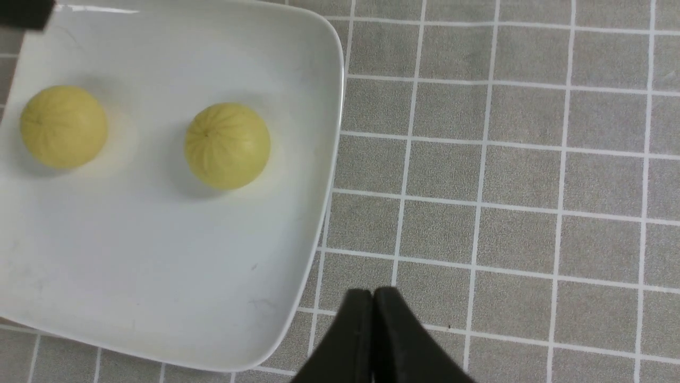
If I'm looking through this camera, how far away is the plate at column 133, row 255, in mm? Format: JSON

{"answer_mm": 331}

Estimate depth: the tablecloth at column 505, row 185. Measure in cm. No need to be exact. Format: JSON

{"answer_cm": 31}

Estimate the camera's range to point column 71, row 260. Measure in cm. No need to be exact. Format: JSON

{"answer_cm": 33}

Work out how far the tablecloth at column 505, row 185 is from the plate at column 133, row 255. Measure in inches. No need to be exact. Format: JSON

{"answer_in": 10}

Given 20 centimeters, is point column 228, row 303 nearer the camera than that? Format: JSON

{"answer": false}

